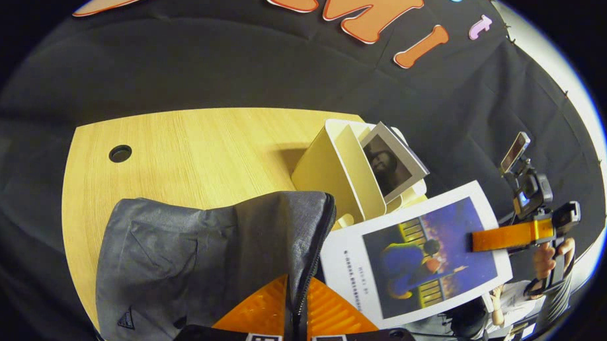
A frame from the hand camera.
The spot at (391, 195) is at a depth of 17.3 inches.
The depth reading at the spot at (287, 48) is 17.9 inches.
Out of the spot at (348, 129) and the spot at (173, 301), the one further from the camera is the spot at (348, 129).
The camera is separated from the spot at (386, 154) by 17.8 inches.
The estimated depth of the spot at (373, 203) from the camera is 17.2 inches.
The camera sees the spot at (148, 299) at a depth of 7.3 inches.
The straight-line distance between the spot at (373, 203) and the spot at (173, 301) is 17.0 inches.
